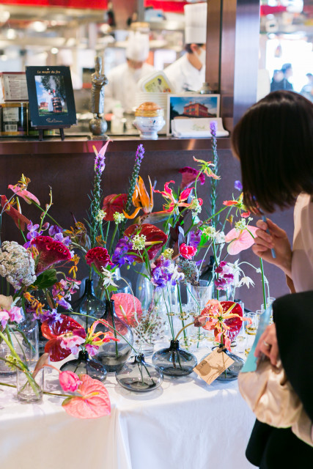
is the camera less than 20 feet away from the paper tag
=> Yes.
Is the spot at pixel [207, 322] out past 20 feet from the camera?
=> No.
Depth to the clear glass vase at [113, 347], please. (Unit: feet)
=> 9.3 feet or so.
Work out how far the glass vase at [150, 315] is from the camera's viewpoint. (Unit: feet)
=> It's about 9.3 feet away.
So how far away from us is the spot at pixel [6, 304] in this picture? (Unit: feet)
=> About 8.6 feet from the camera.
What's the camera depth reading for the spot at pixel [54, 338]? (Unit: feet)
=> That's 8.6 feet.
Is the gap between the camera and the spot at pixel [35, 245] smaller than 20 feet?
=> Yes.
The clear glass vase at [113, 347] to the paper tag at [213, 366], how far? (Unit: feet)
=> Just about 1.1 feet.
